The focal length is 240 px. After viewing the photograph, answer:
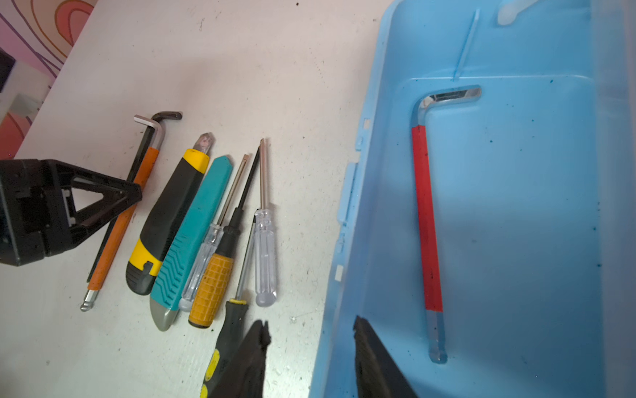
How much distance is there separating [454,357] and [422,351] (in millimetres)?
19

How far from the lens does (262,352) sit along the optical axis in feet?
0.272

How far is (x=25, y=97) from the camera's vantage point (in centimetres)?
17.1

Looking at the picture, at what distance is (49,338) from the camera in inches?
10.17

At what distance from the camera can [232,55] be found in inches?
11.68

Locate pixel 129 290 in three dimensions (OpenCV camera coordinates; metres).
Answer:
(-0.197, 0.090, 0.246)

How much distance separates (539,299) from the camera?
6.21 inches

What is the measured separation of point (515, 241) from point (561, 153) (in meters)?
0.067

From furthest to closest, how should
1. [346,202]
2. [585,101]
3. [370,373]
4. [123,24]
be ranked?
[123,24]
[585,101]
[346,202]
[370,373]

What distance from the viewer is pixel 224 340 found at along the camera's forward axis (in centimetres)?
18.7

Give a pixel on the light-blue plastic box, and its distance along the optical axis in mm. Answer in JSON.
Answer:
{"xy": [517, 222], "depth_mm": 171}

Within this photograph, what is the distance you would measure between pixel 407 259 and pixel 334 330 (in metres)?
0.088

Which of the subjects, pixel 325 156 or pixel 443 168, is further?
pixel 325 156

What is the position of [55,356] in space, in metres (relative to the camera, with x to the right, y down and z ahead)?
(-0.283, 0.159, 0.249)

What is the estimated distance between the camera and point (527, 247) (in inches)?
6.54

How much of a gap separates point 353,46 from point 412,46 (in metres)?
0.083

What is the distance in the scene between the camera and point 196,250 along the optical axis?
22.5 centimetres

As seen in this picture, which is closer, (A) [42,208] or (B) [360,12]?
(A) [42,208]
